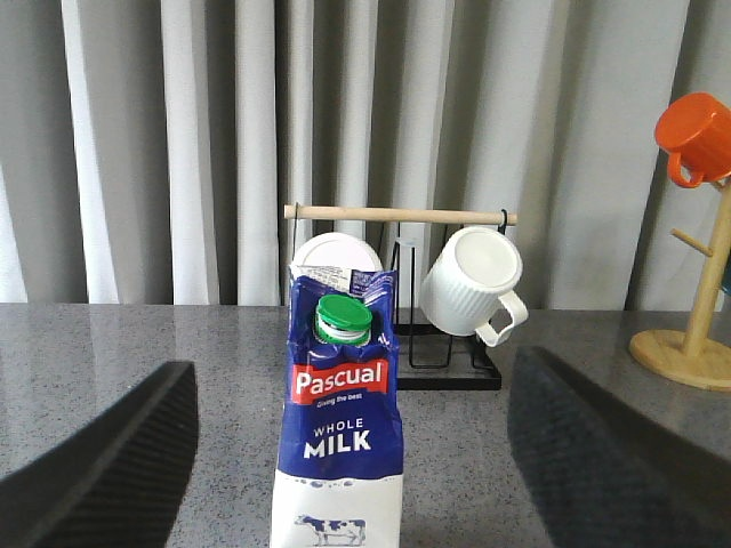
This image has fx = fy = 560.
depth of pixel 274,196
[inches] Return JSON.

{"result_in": 28.3}

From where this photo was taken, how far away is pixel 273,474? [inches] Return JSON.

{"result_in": 18.0}

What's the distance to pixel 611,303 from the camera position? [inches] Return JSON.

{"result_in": 32.3}

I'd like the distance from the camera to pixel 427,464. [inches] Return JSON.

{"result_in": 18.9}

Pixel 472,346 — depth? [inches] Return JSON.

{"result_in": 26.2}

